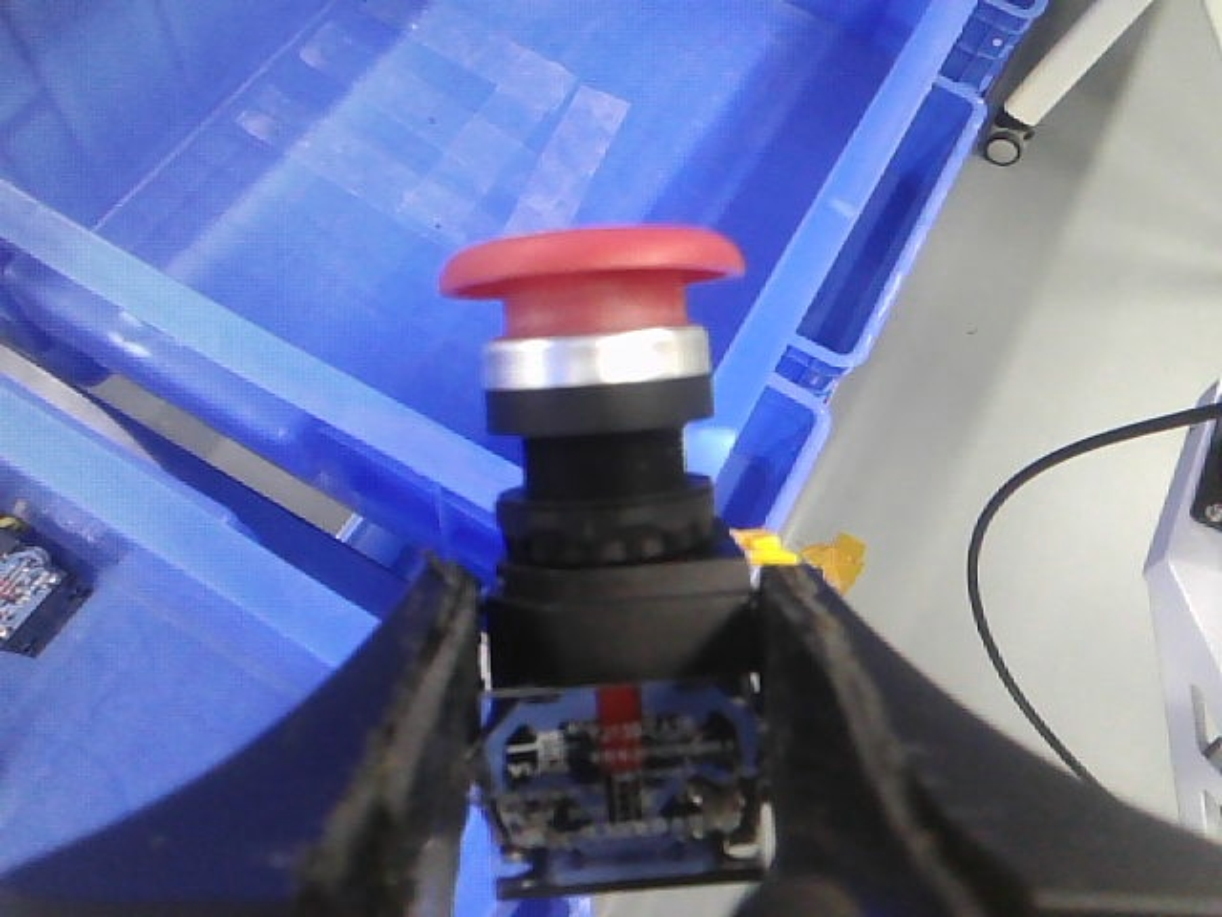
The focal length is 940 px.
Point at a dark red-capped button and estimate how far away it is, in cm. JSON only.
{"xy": [575, 281], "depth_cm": 11.2}
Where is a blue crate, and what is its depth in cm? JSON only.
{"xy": [974, 67], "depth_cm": 132.7}
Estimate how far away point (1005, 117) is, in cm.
161.2
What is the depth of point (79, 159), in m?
0.435
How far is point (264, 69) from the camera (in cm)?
52.6
